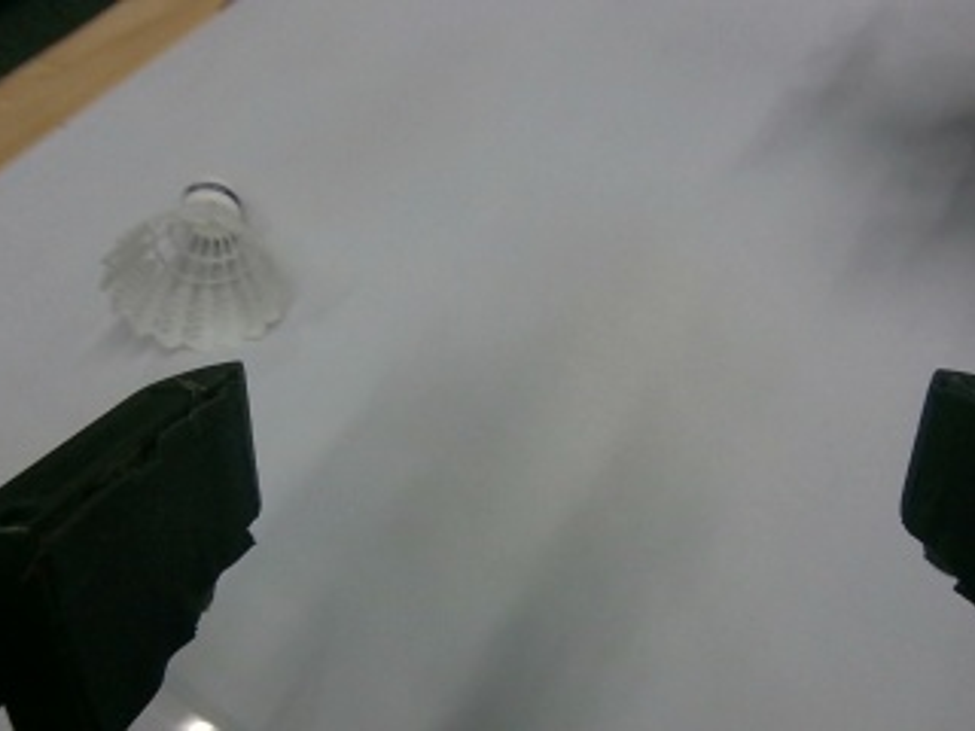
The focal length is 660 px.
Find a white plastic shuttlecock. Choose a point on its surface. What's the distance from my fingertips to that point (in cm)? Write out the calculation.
Where the fingertips would meet: at (574, 409), depth ≈ 11.4 cm
White plastic shuttlecock: at (193, 281), depth ≈ 28.8 cm
Ahead = object depth - fingertip depth = 28.8 - 11.4 = 17.4 cm
Right of the fingertips ≈ -15.2 cm
Down from the fingertips ≈ -4.4 cm
Total distance = √(ahead² + right² + down²) = √(17.4² + (-15.2)² + (-4.4)²) = 23.5 cm
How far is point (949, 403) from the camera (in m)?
0.078
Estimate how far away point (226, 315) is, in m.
0.283
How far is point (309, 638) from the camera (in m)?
0.218
